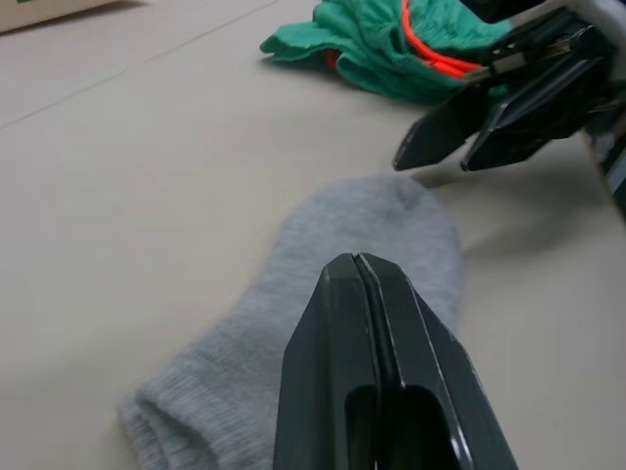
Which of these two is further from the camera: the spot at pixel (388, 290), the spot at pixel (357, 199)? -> The spot at pixel (357, 199).
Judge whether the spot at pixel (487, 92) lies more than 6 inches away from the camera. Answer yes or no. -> Yes.
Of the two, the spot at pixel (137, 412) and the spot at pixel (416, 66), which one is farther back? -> The spot at pixel (416, 66).
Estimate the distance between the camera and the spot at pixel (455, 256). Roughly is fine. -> Approximately 7 inches.
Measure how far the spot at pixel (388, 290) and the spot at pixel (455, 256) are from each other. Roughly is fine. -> Approximately 5 inches.
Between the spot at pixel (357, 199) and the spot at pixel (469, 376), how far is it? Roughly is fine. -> Approximately 5 inches.
